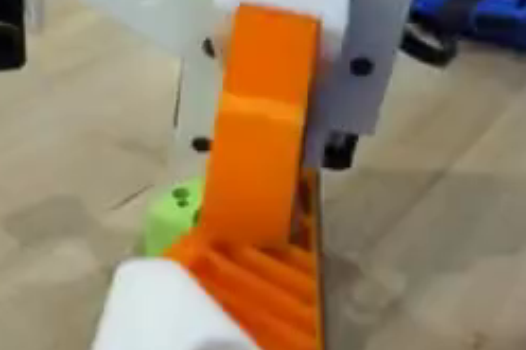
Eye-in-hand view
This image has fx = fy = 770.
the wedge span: 51 millimeters.
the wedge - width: 18 millimeters.
